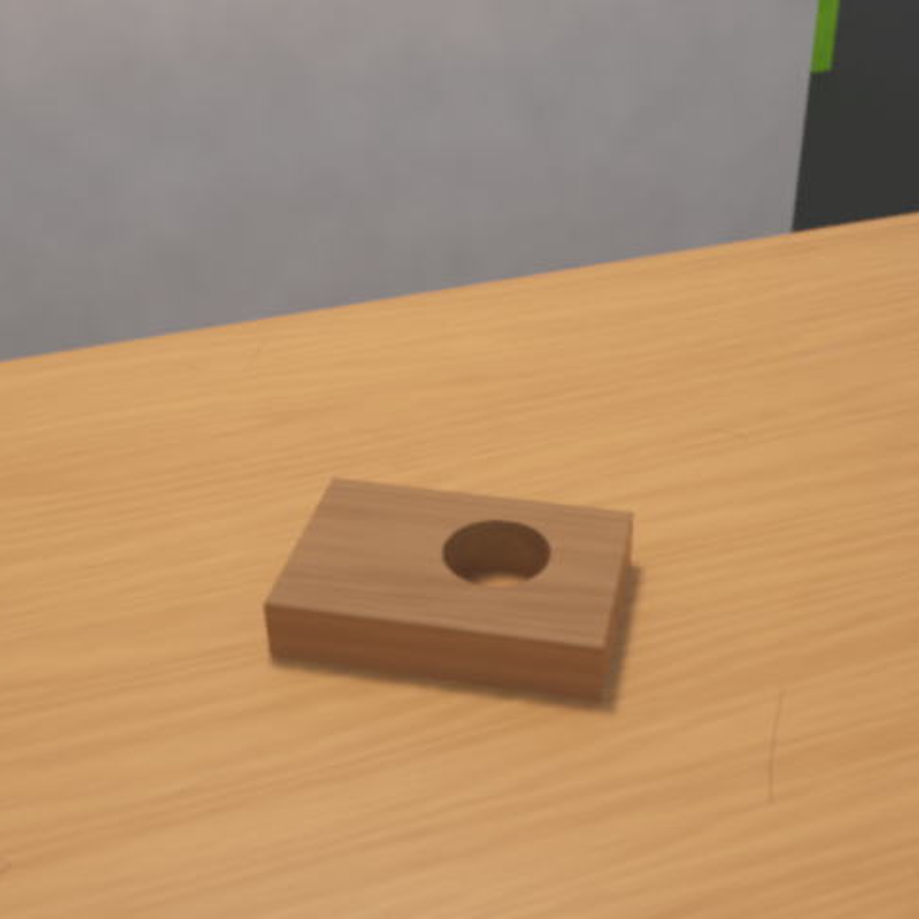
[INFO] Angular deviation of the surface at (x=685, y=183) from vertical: 0 deg
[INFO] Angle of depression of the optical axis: 33 deg
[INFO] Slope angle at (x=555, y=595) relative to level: 0 deg
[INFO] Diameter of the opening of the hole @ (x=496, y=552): 0.035 meters
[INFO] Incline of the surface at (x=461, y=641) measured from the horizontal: 90 deg
